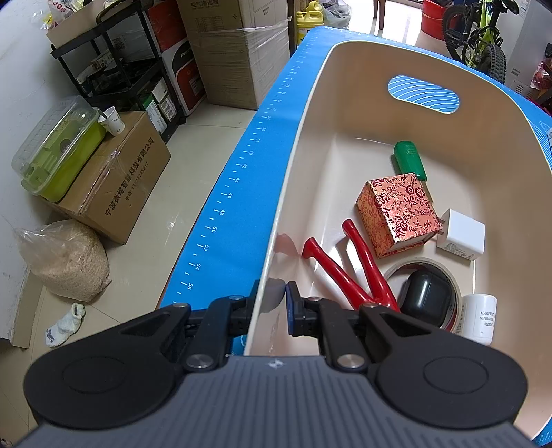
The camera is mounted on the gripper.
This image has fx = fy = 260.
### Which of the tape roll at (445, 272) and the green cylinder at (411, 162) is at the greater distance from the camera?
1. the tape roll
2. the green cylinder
2

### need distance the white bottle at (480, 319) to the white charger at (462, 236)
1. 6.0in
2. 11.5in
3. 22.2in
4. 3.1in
4

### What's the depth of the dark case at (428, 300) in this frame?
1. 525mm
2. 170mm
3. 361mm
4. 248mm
2

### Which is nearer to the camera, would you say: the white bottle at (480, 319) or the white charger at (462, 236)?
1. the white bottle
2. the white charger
1

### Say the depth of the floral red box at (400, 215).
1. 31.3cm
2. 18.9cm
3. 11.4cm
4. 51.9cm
2

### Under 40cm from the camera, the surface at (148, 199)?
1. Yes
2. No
2

